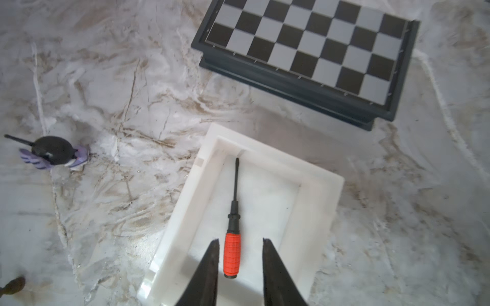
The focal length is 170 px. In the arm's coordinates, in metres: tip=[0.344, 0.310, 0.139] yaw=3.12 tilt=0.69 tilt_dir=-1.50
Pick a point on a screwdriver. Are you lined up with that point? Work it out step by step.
Screwdriver: at (233, 239)
Where the gripper would land if lowered straight down: (247, 218)
Offset right in the image ≈ -0.015 m
Offset up in the image ≈ -0.018 m
Image right, in the arm's axes = (cos(yaw), sin(yaw)) = (cos(3.12), sin(3.12)) = (-1.000, 0.022)
Image up, in the arm's axes = (-sin(yaw), cos(yaw)) = (-0.022, -1.000)
Move = offset right × image right + offset up × image up = -0.015 × (-1.000, 0.022) + (-0.018) × (-0.022, -1.000) = (0.015, 0.018) m
New position = tip + move = (0.344, 0.310) + (0.015, 0.018) = (0.359, 0.328) m
Length of the move = √(0.015² + 0.018²) = 0.023 m
Lined up (within 0.02 m)? 0.023 ≥ 0.02, so no
